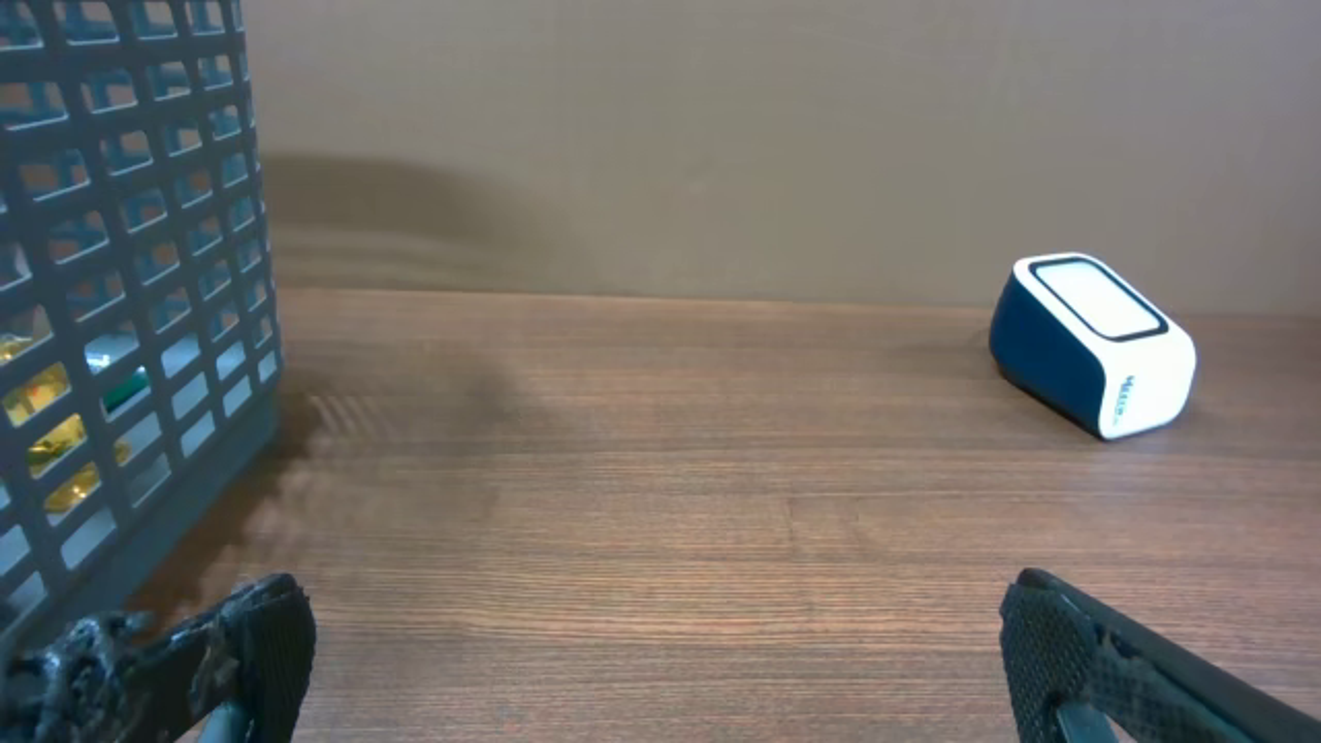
### How wide does the hand have to open to take the scanner, in inches?
3.8 inches

### What's the depth of the scanner in this frame, in inches?
17.0 inches

### How far does the basket lie from the point of view of this shot, in inches?
9.9 inches

